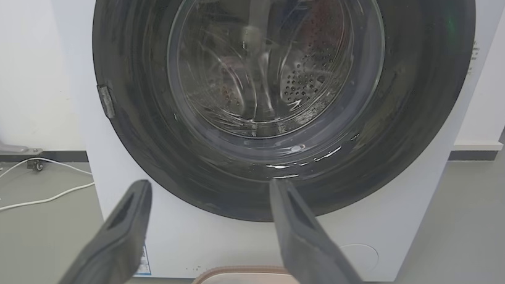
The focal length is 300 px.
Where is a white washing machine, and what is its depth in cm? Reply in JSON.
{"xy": [268, 68], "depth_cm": 47.2}
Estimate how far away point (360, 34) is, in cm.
42.2
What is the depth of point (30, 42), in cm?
98.5
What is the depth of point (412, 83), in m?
0.399
